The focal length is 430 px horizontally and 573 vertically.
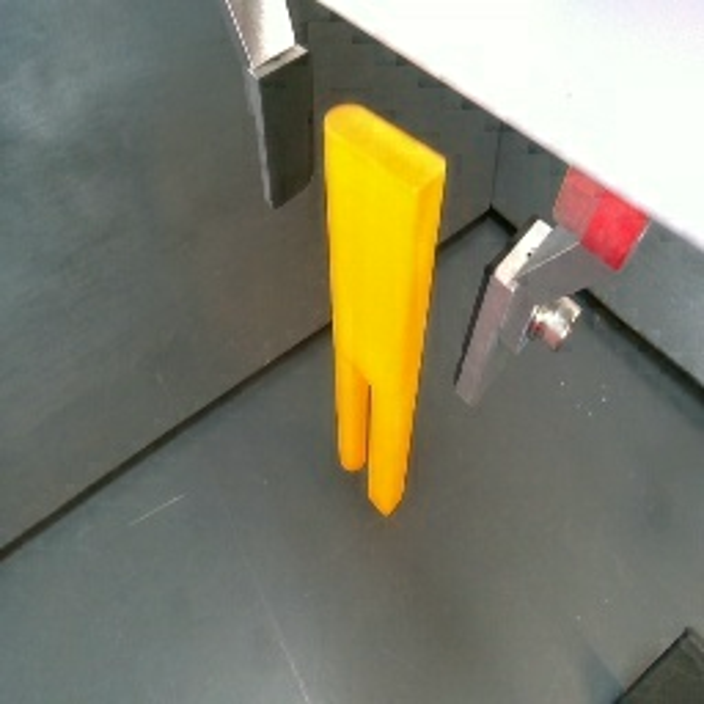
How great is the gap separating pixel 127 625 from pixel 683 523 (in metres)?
0.281

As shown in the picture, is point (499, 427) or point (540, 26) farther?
point (499, 427)

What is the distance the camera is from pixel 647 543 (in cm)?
21.6

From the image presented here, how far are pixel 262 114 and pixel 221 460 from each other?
6.50 inches

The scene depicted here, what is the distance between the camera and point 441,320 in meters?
0.292

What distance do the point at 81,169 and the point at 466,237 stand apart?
0.839 ft

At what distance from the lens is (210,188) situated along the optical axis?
25.0 centimetres

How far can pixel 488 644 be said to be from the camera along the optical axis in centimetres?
19.6

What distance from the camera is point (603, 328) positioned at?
0.932ft

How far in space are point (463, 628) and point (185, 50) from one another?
0.270 meters

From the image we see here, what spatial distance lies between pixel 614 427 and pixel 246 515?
21.3cm

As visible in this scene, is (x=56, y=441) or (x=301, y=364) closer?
(x=56, y=441)

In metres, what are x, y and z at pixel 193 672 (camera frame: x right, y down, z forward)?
(-0.069, 0.109, 0.195)

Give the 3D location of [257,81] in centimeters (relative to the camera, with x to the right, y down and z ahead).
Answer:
(-2.4, -5.6, 11.6)

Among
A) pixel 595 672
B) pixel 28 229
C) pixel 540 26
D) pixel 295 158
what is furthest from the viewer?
pixel 28 229

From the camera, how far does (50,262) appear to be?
0.220 m

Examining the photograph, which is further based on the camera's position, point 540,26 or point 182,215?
point 182,215

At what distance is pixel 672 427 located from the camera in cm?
24.7

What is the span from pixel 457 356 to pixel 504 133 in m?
0.151

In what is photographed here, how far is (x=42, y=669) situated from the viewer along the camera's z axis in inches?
7.80

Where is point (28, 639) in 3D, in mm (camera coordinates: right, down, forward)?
(-151, 102, 204)

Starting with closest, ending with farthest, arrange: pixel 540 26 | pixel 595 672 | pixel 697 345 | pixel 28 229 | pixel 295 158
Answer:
pixel 540 26
pixel 295 158
pixel 595 672
pixel 28 229
pixel 697 345

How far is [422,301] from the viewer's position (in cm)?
14.0
